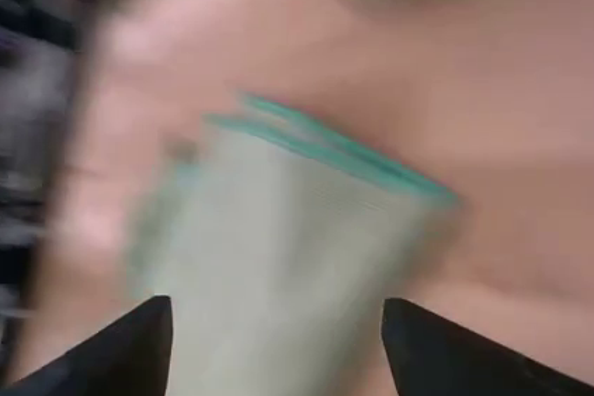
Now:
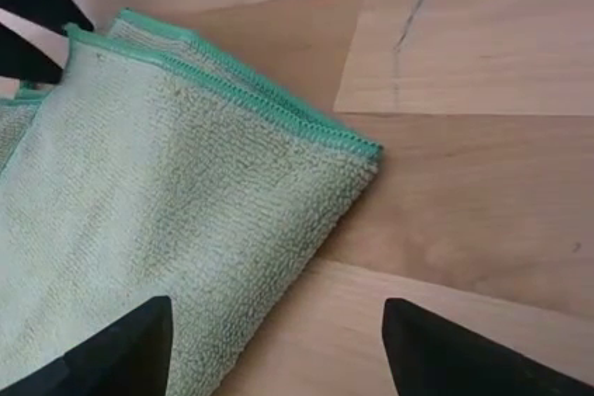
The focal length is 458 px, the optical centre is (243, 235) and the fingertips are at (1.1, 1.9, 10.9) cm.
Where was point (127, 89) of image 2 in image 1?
[256, 161]
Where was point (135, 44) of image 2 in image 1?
[261, 126]
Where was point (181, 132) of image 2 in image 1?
[298, 190]
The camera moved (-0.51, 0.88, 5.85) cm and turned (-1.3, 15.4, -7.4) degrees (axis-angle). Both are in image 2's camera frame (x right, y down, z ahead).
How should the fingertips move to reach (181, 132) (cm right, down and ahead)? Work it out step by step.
Match in image 1: (298, 190)
Lens distortion: small
Without the rotation = (298, 190) rotated by (1.3, -15.4, 7.4) degrees = (181, 179)
Shift in y = 179 - 132 = 47 px
Pixels from centre = 179 - 235 = -56 px
Depth = (focal length × move down - pixels from centre × move ahead) / shift = (458 × 0.88 - (-56) × 5.85) / 47 = (403.04 - (-327.6)) / 47 = 730.64 / 47 = 15.5 cm
Right of the camera = (x - centre x) × depth / focal length = (181 - 243) × 15.5 / 458 = -2.1 cm
Down from the camera = (y - centre y) × depth / focal length = (132 - 235) × 15.5 / 458 = -3.5 cm
From the fingertips = (right, down, depth) - fingertips = (-2.1, -3.5, 15.5) - (1.1, 1.9, 10.9) = (-3.2, -5.4, 4.6) cm
Is that point where the fingertips would close? no
